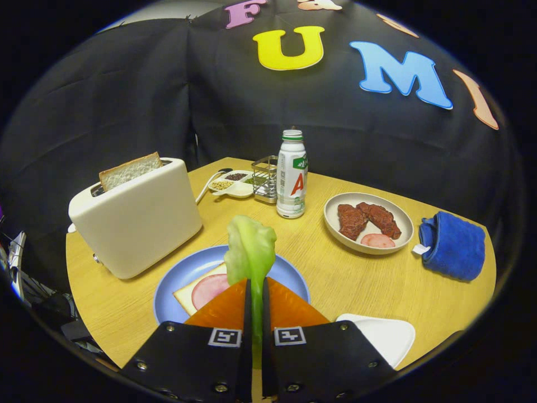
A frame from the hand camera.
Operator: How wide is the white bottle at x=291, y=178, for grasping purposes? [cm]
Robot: 5.9 cm
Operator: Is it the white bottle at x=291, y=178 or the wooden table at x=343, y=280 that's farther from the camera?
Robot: the white bottle
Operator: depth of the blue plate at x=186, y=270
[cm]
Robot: 27.1 cm
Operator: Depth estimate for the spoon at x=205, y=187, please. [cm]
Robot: 53.0 cm
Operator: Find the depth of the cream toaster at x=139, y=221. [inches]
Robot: 9.6 in
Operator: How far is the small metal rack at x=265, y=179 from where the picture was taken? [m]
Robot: 0.454 m
